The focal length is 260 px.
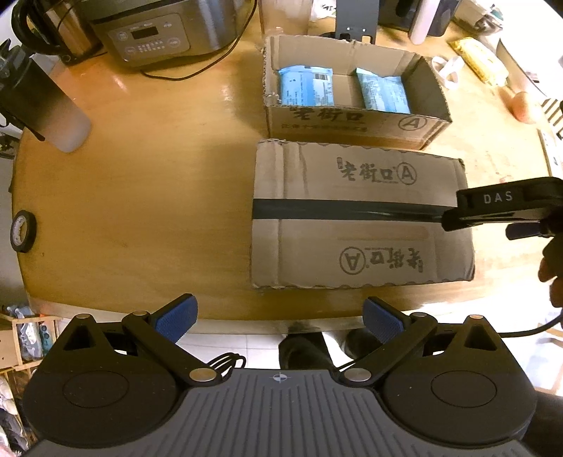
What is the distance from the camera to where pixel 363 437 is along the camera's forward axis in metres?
0.04

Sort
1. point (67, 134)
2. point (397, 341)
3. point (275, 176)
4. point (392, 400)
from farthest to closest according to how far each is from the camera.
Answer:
point (67, 134) → point (275, 176) → point (397, 341) → point (392, 400)

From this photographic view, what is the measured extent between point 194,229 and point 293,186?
0.450 feet

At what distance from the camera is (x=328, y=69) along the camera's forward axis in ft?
0.95

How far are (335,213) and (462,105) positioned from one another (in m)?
0.36

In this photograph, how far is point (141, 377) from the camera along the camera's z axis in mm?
59

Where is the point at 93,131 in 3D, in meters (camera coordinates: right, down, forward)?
(-0.289, -0.197, 0.303)

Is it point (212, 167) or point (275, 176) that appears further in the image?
point (212, 167)

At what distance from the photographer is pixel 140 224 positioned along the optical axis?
29.2 centimetres

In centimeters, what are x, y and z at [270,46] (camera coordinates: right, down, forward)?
(-0.9, -25.9, 24.9)

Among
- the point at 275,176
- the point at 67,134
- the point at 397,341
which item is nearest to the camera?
the point at 397,341

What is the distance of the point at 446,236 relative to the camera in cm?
20.9

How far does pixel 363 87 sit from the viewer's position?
0.933 feet

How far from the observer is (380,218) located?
0.21 m

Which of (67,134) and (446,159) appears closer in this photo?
(446,159)

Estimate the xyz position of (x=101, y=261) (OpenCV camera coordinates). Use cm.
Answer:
(-22.8, 0.6, 28.7)

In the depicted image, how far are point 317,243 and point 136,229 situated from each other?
22.3cm

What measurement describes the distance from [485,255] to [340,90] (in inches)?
11.99

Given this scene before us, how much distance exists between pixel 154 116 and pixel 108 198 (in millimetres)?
131

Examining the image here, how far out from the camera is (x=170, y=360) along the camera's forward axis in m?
0.07

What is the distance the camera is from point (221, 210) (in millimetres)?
294

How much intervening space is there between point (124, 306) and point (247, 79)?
34.4 cm

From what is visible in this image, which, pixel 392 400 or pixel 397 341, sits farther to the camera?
pixel 397 341
